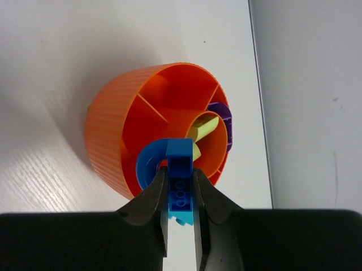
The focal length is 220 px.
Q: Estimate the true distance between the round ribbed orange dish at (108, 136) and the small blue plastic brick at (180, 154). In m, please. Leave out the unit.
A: 0.077
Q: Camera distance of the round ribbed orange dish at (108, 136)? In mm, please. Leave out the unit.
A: 177
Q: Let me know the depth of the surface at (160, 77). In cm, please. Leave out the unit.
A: 26.4
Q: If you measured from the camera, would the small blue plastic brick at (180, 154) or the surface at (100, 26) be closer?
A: small blue plastic brick at (180, 154)
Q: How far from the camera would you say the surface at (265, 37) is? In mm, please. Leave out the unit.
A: 487
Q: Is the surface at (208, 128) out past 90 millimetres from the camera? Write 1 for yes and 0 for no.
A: 1
